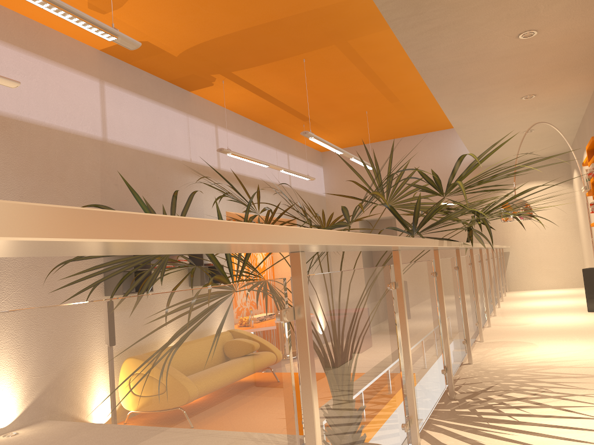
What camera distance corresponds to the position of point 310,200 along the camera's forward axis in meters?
11.2

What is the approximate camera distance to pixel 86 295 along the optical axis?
531 centimetres

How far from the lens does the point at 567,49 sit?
4684mm

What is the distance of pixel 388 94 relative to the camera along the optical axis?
327 inches

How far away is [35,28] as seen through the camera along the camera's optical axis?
201 inches

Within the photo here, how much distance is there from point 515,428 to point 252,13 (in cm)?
455

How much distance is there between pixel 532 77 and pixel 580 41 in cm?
85

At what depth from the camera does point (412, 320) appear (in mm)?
2369

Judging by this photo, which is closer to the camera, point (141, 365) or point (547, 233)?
point (141, 365)

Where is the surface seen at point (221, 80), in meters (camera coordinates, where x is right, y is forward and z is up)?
(-1.05, 7.10, 1.97)

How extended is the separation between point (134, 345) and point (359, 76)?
716cm

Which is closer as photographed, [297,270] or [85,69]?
[297,270]

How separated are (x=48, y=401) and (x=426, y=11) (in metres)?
3.78

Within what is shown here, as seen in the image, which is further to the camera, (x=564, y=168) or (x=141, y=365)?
(x=564, y=168)

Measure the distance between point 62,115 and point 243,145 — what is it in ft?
12.3

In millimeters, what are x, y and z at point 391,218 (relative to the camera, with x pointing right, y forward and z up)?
(2205, 11962, 101)

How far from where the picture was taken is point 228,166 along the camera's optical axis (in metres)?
8.18

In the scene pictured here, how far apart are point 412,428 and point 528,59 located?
4047 mm

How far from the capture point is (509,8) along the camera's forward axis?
379 cm

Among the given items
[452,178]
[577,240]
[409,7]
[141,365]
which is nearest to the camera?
[141,365]

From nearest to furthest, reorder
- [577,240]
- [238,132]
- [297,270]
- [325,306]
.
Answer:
[297,270] → [325,306] → [238,132] → [577,240]

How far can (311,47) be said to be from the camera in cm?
629

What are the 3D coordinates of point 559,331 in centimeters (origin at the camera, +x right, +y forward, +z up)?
(257, 504, -106)
